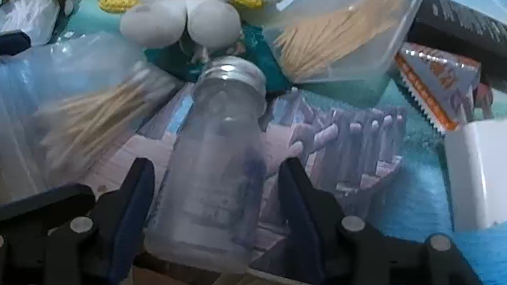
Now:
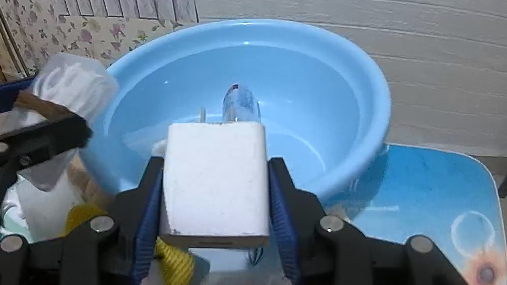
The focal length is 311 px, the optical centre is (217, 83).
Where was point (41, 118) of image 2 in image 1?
moved
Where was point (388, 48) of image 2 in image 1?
out of view
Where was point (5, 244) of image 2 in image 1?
on the gripper
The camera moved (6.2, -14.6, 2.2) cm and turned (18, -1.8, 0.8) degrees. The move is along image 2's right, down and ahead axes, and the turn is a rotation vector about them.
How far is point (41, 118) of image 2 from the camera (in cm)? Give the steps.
Same point in image 1: it moved, so can't triangulate
Depth ~ 13.7 cm
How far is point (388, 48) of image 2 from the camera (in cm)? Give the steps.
Same point in image 1: out of view, so can't triangulate
Depth ~ 68.8 cm
